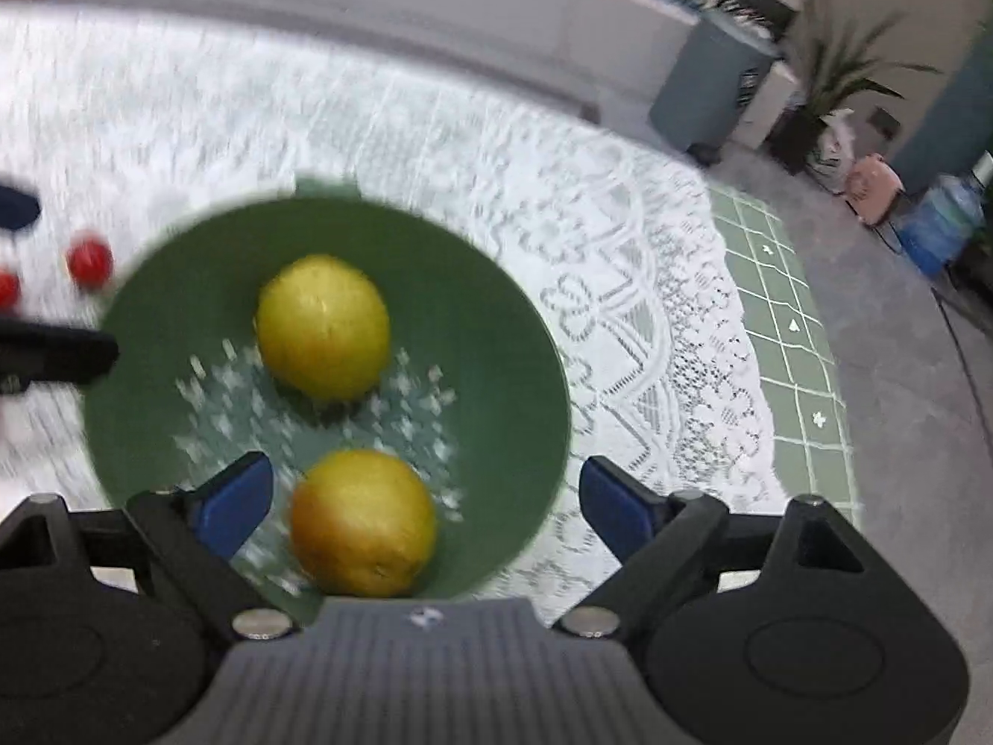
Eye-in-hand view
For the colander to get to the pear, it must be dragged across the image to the left.
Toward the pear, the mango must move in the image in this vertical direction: up.
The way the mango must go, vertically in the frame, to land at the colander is up.
